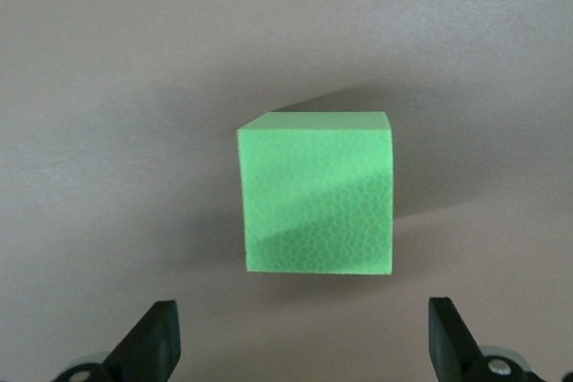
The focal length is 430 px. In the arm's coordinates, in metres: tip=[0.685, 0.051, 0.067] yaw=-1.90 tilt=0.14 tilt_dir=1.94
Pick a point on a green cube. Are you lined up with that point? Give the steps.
Green cube: at (317, 193)
Going straight down, the gripper lands at: (325, 232)
Error right in the image ≈ 0.004 m
Error up in the image ≈ 0.041 m
Image right, in the arm's axes = (cos(yaw), sin(yaw)) = (cos(-1.90), sin(-1.90)) = (-0.323, -0.946)
Image up, in the arm's axes = (-sin(yaw), cos(yaw)) = (0.946, -0.323)
Move = error right × image right + error up × image up = 0.004 × (-0.323, -0.946) + 0.041 × (0.946, -0.323) = (0.037, -0.017) m
New position = tip + move = (0.685, 0.051) + (0.037, -0.017) = (0.722, 0.034) m
Length of the move = √(0.037² + (-0.017)²) = 0.041 m
Lined up (within 0.02 m)? 0.041 ≥ 0.02, so no
